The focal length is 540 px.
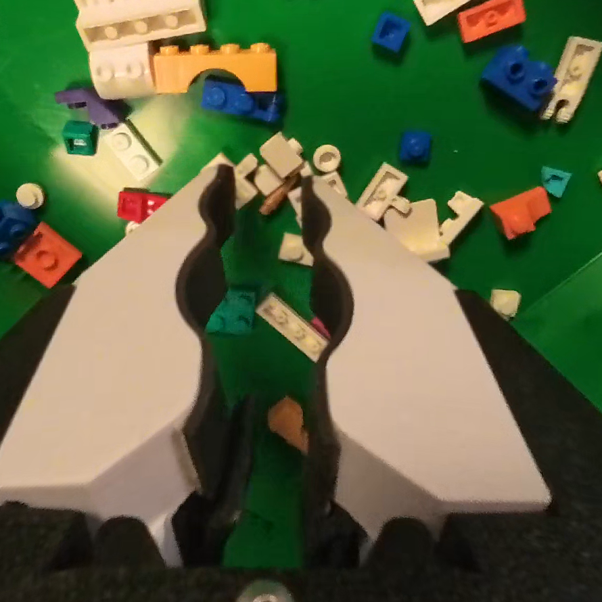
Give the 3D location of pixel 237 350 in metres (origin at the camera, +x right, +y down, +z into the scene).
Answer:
(-0.023, 0.015, 0.189)

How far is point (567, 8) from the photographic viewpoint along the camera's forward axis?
144mm

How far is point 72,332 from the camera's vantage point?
3.30 inches

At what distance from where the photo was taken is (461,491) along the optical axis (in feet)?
0.226

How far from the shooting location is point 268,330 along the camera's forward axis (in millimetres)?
186

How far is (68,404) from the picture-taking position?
0.074 metres

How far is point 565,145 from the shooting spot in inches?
6.40

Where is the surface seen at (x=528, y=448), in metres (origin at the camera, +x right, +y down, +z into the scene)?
(0.028, 0.018, 0.074)

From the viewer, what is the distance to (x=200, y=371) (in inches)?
3.13

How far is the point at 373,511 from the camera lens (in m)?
0.075

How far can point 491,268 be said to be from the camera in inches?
7.13
